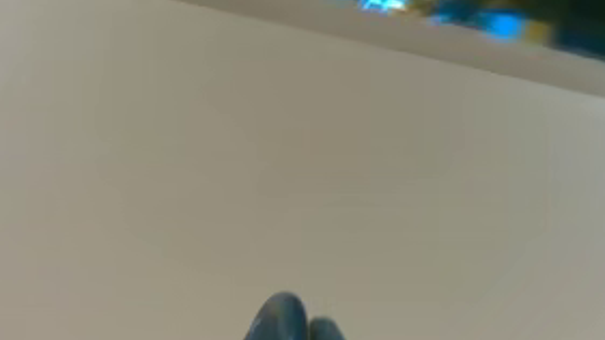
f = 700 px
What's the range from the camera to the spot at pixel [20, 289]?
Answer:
About 20.2 in from the camera.
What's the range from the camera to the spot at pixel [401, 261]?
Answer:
About 23.9 in from the camera.
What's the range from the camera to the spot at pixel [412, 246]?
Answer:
About 24.0 in from the camera.
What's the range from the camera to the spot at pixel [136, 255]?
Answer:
About 21.1 in from the camera.
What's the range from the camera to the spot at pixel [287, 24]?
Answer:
About 21.7 in from the camera.
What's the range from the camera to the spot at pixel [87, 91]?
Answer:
About 20.1 in from the camera.
